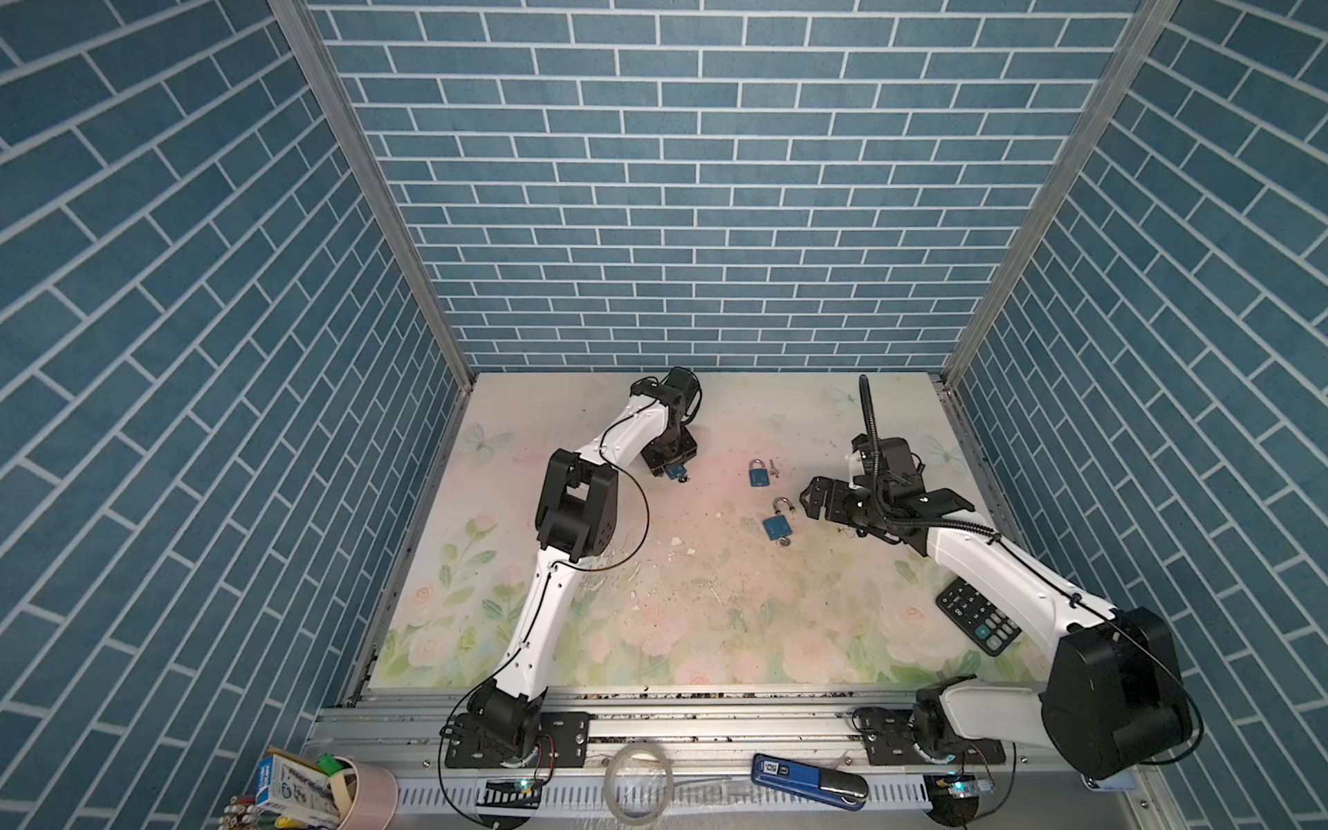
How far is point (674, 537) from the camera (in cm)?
96.8
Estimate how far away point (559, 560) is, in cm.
66.4
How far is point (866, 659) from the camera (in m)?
0.831
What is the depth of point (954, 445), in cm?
111.9
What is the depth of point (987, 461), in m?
1.144
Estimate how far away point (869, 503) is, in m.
0.728
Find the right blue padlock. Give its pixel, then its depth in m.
(777, 527), 0.973 m
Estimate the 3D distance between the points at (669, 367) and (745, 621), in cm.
63.4
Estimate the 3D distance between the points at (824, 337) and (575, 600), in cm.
77.4
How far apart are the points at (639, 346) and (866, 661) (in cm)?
79.5
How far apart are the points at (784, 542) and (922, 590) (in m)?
0.253
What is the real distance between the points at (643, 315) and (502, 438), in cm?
41.3
